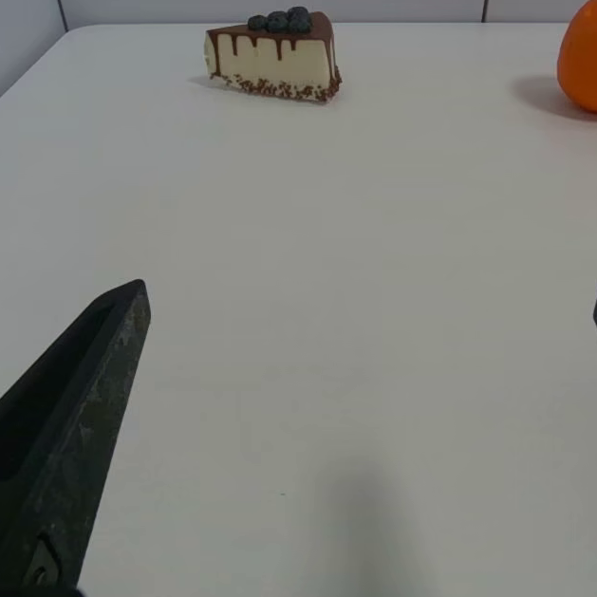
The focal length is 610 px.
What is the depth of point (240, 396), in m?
0.229
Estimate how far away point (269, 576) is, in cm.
17.7
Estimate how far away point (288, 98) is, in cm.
44.5
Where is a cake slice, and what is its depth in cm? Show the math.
Position in the image: (269, 54)
Edge pixels: (269, 95), (278, 12)
Size in pixels = √((278 - 269)² + (95 - 12)²) = 83 px
Actual size ≈ 5.6 cm
Depth = focal length × actual size / size in pixels = 610 × 5.6 / 83 = 41.2 cm
